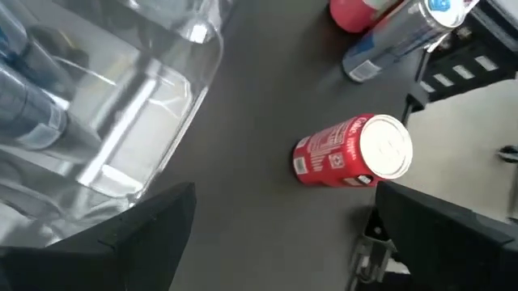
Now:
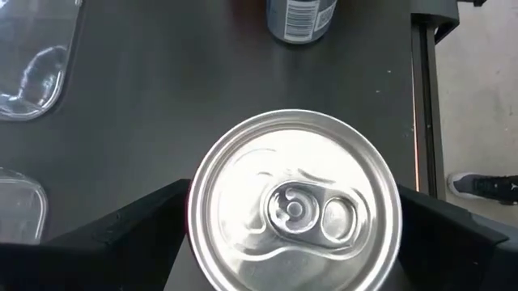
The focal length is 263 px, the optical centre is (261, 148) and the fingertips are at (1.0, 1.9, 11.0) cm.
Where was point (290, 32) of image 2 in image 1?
[355, 73]
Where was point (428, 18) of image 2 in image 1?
[412, 100]
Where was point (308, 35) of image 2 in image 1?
[361, 78]
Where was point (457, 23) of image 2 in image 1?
[423, 109]
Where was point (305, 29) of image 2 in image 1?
[363, 76]
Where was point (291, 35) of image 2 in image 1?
[354, 75]
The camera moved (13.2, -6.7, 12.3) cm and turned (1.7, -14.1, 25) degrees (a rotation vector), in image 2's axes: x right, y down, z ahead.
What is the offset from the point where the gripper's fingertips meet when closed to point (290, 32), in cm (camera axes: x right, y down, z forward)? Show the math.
Same point in image 1: (355, 73)
Lens distortion: small
Without the rotation = (355, 73) rotated by (-1.7, 14.1, -25) degrees = (387, 23)
Shift in x = 387 − 290 = 97 px
Pixels from centre = 387 − 261 = 126 px
Depth = (focal length × move right − pixels from centre × move ahead) / shift = (263 × 13.2 − 126 × 12.3) / 97 = (3471.6 − 1549.8) / 97 = 1921.8 / 97 = 19.8 cm
Right of the camera = (x − centre x) × depth / focal length = (290 − 261) × 19.8 / 263 = 2.2 cm
Down from the camera = (y − centre y) × depth / focal length = (32 − 148) × 19.8 / 263 = -8.7 cm
From the fingertips = (right, down, depth) − fingertips = (2.2, -8.7, 19.8) − (1.0, 1.9, 11.0) = (1.2, -10.6, 8.8) cm
Would closing now pinch that exact spot? no
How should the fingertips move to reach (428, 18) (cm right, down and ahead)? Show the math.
Same point in image 1: (412, 100)
Lens distortion: small
Without the rotation = (412, 100) rotated by (-1.7, 14.1, -25) degrees = (468, 15)
Shift in x = 468 − 428 = 40 px
Pixels from centre = 468 − 261 = 207 px
Depth = (focal length × move right − pixels from centre × move ahead) / shift = (263 × 13.2 − 207 × 12.3) / 40 = (3471.6 − 2546.1) / 40 = 925.5 / 40 = 23.1 cm
Right of the camera ≈ 14.9 cm
Down from the camera ≈ -11.6 cm
From the fingertips = (right, down, depth) − fingertips = (14.9, -11.6, 23.1) − (1.0, 1.9, 11.0) = (13.9, -13.5, 12.1) cm
Would closing now pinch that exact spot? no
